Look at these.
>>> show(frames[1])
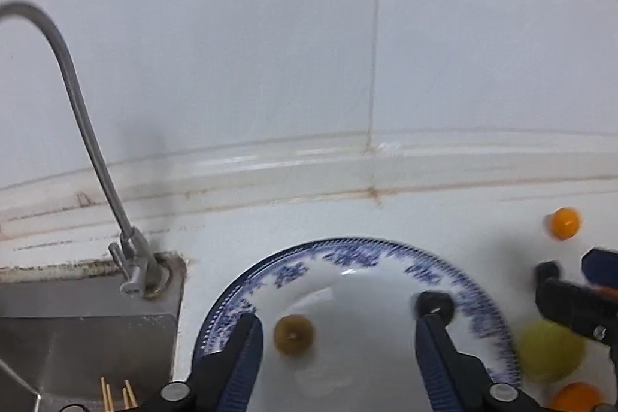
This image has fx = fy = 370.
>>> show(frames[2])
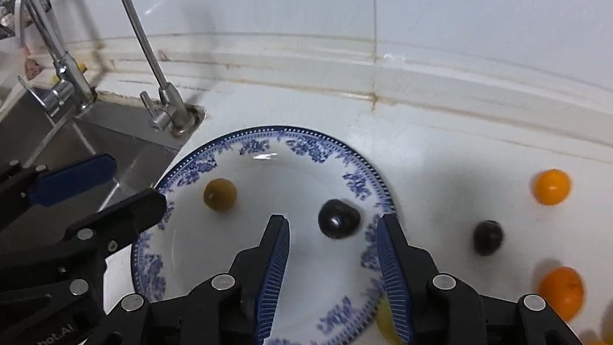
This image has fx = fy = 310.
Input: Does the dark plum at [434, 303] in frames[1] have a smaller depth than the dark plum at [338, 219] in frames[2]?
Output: no
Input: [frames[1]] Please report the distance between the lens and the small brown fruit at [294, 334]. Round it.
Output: 23 centimetres
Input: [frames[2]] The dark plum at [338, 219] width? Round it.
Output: 3 centimetres
